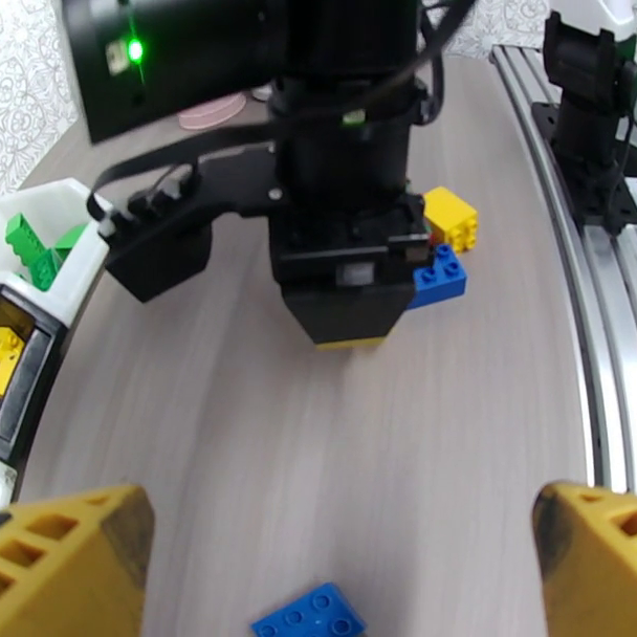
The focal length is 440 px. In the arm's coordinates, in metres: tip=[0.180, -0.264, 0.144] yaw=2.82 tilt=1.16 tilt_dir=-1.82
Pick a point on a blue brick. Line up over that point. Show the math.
Blue brick: at (320, 613)
Where the gripper would land: (378, 563)
Offset right in the image ≈ -0.028 m
Offset up in the image ≈ -0.027 m
Image right, in the arm's axes = (cos(yaw), sin(yaw)) = (cos(2.82), sin(2.82)) = (-0.949, 0.316)
Image up, in the arm's axes = (-sin(yaw), cos(yaw)) = (-0.316, -0.949)
Move = offset right × image right + offset up × image up = -0.028 × (-0.949, 0.316) + (-0.027) × (-0.316, -0.949) = (0.035, 0.017) m
New position = tip + move = (0.180, -0.264) + (0.035, 0.017) = (0.215, -0.247) m
Distance to move = √(0.035² + 0.017²) = 0.039 m
Lined up to begin with (within 0.02 m)? 0.039 ≥ 0.02, so no
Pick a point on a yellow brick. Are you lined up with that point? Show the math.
Yellow brick: at (454, 220)
Where the gripper would land: (378, 563)
Offset right in the image ≈ 0.066 m
Offset up in the image ≈ 0.206 m
Image right, in the arm's axes = (cos(yaw), sin(yaw)) = (cos(2.82), sin(2.82)) = (-0.949, 0.316)
Image up, in the arm's axes = (-sin(yaw), cos(yaw)) = (-0.316, -0.949)
Move = offset right × image right + offset up × image up = 0.066 × (-0.949, 0.316) + 0.206 × (-0.316, -0.949) = (-0.128, -0.175) m
New position = tip + move = (0.180, -0.264) + (-0.128, -0.175) = (0.052, -0.439) m
Distance to move = √((-0.128)² + (-0.175)²) = 0.217 m
Lined up (within 0.02 m)? 0.217 ≥ 0.02, so no
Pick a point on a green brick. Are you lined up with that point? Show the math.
Green brick: at (20, 235)
Where the gripper would land: (378, 563)
Offset right in the image ≈ -0.316 m
Offset up in the image ≈ 0.242 m
Image right, in the arm's axes = (cos(yaw), sin(yaw)) = (cos(2.82), sin(2.82)) = (-0.949, 0.316)
Image up, in the arm's axes = (-sin(yaw), cos(yaw)) = (-0.316, -0.949)
Move = offset right × image right + offset up × image up = -0.316 × (-0.949, 0.316) + 0.242 × (-0.316, -0.949) = (0.223, -0.330) m
New position = tip + move = (0.180, -0.264) + (0.223, -0.330) = (0.403, -0.594) m
Distance to move = √(0.223² + (-0.330)²) = 0.398 m
Lined up (within 0.02 m)? 0.398 ≥ 0.02, so no
